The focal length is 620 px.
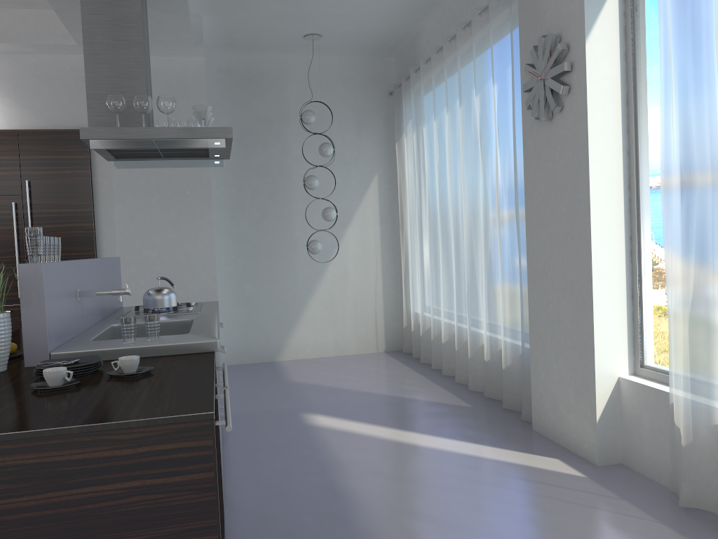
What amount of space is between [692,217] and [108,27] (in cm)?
363

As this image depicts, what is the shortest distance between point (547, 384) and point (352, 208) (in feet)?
12.7

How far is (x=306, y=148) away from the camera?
7.20m

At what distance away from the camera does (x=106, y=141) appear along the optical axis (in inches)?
150

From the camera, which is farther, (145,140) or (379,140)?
(379,140)

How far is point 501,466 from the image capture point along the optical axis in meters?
3.59

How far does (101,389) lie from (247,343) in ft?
16.3

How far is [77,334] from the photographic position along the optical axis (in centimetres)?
327

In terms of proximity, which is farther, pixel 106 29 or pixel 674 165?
pixel 106 29

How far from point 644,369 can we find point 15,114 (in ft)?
18.5

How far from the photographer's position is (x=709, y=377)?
2805mm

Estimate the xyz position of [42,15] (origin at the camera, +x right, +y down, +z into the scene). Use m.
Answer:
(-2.79, -2.23, 5.48)

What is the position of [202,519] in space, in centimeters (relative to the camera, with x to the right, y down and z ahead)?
(-45, 73, 181)

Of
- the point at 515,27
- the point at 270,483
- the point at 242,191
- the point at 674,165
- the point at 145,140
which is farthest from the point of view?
the point at 242,191

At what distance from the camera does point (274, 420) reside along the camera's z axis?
476 centimetres

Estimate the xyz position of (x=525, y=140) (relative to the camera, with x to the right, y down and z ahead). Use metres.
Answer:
(1.11, -0.85, 4.13)

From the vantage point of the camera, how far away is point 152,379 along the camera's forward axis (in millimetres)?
2309

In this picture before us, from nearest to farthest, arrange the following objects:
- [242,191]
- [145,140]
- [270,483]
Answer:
[270,483] → [145,140] → [242,191]

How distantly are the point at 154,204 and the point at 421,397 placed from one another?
3134mm

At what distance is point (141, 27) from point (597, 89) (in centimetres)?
289

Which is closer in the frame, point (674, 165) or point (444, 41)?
point (674, 165)

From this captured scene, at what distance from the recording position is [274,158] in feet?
23.4

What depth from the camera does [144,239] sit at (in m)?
6.01
